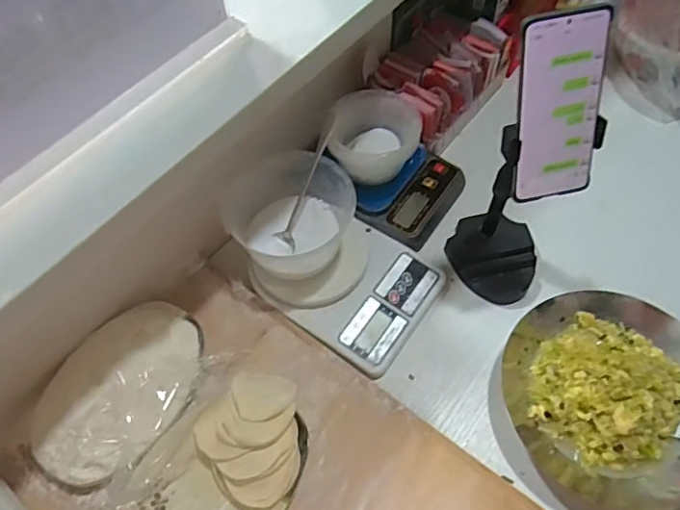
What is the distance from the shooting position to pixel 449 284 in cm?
68.0

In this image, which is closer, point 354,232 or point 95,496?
point 95,496

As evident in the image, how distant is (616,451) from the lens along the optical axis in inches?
21.20

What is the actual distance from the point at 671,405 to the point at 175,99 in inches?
22.10

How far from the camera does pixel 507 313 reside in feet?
2.16

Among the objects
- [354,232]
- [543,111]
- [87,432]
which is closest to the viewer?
[543,111]

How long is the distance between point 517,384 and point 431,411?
98 mm

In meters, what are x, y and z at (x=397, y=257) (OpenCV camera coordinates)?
(0.071, 0.003, 0.680)

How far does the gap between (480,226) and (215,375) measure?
14.51 inches

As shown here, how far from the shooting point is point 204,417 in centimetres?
56.2

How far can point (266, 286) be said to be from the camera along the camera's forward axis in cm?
65.7

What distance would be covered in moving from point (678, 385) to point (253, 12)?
0.56 meters

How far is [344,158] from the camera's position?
0.67 meters

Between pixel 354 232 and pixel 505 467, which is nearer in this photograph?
pixel 505 467

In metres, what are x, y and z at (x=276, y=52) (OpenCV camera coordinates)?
(-0.056, -0.180, 0.486)

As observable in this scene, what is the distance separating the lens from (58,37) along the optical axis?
0.38 meters

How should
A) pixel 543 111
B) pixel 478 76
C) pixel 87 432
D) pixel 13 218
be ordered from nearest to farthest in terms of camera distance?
pixel 13 218
pixel 543 111
pixel 87 432
pixel 478 76

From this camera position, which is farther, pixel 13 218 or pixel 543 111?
pixel 543 111

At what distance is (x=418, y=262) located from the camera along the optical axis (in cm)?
67.7

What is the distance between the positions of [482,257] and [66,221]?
0.47 m

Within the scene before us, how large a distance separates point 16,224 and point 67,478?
0.904 feet

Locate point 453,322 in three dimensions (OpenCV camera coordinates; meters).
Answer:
(0.136, 0.081, 0.657)

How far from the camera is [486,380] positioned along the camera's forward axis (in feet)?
2.04
